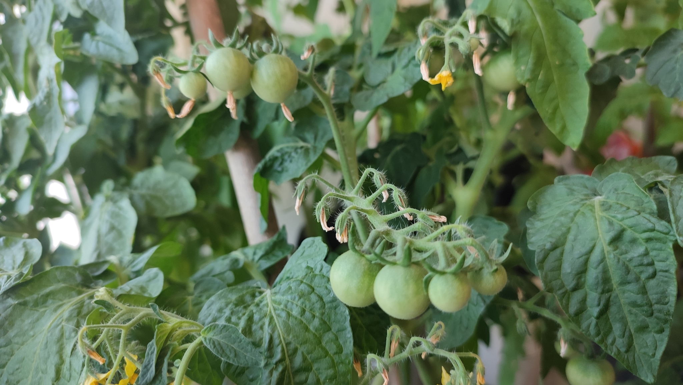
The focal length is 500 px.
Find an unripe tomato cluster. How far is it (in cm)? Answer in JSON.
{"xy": [408, 286], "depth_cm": 16.7}
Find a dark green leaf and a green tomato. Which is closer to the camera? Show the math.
Dark green leaf: pixel (639, 169), depth ≈ 23.8 cm
Green tomato: pixel (354, 279), depth ≈ 17.8 cm
Compare the depths: 17.8 < 23.8
Closer to the camera: green tomato
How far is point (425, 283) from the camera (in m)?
0.167
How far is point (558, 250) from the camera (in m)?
0.205
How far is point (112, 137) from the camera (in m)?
0.393
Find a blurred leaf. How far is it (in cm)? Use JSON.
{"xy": [296, 150], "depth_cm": 28.3}
